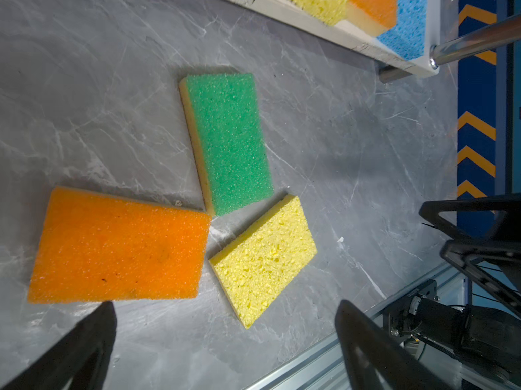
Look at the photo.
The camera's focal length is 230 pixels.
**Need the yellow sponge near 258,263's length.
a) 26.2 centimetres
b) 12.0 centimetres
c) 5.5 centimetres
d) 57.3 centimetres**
b

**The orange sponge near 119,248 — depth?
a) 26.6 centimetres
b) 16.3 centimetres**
b

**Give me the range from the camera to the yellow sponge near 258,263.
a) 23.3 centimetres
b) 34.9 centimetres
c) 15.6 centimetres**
a

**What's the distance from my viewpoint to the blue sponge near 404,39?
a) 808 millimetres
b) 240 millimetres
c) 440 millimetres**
b

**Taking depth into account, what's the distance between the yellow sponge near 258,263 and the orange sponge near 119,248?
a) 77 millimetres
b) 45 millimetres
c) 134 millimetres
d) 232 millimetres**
c

